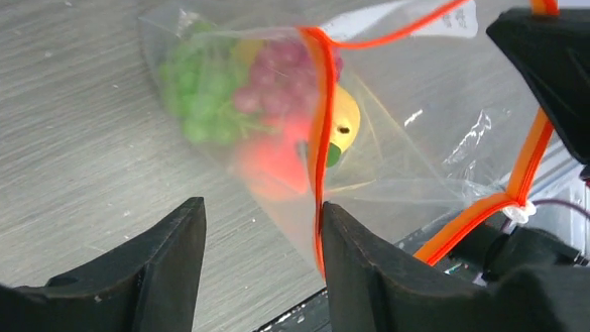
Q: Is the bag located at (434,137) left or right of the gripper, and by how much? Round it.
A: Looks like 0.21 metres right.
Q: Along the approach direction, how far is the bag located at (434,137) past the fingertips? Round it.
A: 0.26 metres more.
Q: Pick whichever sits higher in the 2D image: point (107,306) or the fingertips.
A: The fingertips are higher in the 2D image.
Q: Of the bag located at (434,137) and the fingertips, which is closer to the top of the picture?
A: The bag located at (434,137) is nearer the top of the picture than the fingertips.
